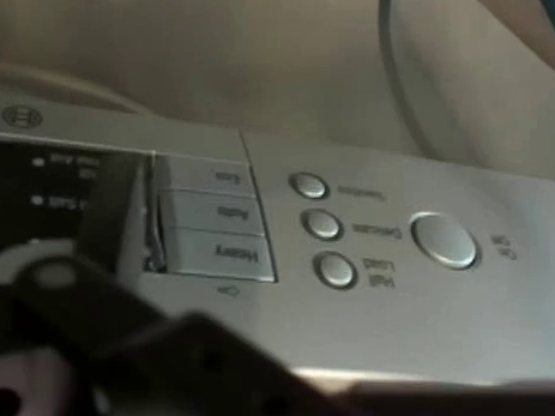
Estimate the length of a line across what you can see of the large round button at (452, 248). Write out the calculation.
Actual span ~ 2.1 cm
Edge pixels: (420, 216), (470, 266)
Apparent span = sqrt((470 - 420)**2 + (266 - 216)**2) = 71 px
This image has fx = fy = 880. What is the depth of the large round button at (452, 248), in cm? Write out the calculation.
Depth = focal length * actual span / apparent span = 880 * 2.1 / 71 = 26.0 cm
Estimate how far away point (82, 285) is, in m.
0.113
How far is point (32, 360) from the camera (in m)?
0.113
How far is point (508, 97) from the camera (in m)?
0.416
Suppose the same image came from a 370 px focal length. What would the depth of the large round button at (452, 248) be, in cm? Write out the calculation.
Depth = focal length * actual span / apparent span = 370 * 2.1 / 71 = 10.9 cm
